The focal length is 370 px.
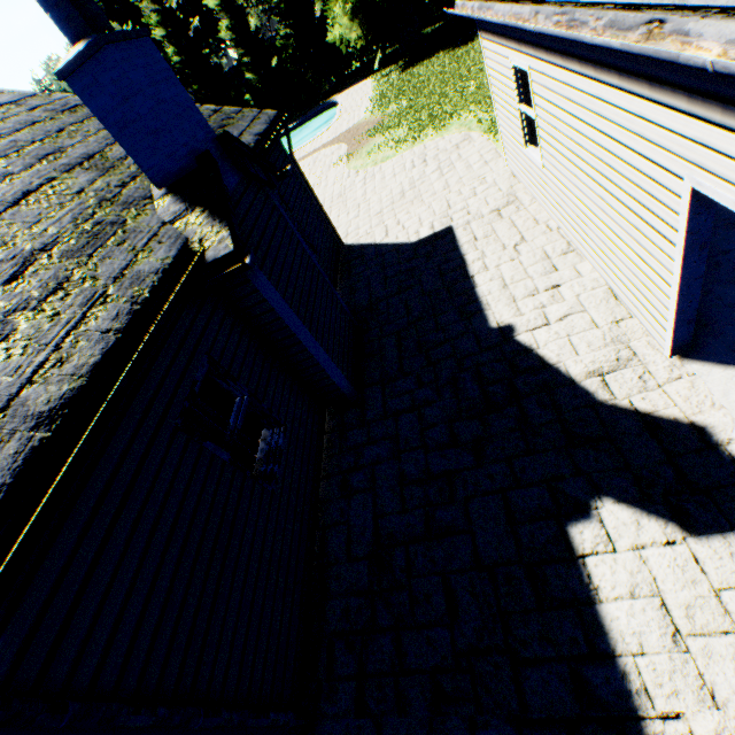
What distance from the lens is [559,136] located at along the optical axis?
5293mm

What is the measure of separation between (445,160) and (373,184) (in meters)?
2.64

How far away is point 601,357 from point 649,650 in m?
3.11

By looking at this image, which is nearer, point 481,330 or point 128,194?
point 128,194

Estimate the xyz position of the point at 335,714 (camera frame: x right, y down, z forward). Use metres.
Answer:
(-0.31, 3.42, 3.62)

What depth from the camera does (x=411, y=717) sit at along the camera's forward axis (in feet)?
11.0

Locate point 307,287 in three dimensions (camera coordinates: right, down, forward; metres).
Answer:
(-0.97, -1.29, 5.94)

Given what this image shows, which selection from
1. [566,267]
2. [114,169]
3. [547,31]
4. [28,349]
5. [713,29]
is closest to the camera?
[713,29]

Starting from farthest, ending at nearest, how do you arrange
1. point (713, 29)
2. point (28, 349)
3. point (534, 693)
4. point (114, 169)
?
point (114, 169)
point (534, 693)
point (28, 349)
point (713, 29)

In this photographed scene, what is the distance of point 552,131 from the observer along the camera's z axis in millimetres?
5488

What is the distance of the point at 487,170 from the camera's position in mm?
9609

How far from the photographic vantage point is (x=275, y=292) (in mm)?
4863

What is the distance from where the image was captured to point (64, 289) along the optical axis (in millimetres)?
3195

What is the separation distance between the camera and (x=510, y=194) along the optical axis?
834 cm

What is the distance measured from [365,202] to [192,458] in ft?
35.1

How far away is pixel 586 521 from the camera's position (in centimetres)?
371

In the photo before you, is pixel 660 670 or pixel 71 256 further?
pixel 71 256

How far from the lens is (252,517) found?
4.03 meters

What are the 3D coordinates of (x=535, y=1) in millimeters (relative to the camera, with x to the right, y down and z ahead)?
(1838, -3997, 4016)

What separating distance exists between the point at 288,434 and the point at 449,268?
4748 millimetres

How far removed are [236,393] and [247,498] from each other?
1341 millimetres

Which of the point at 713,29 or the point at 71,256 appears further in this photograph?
the point at 71,256

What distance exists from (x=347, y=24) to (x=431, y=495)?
31.1 metres
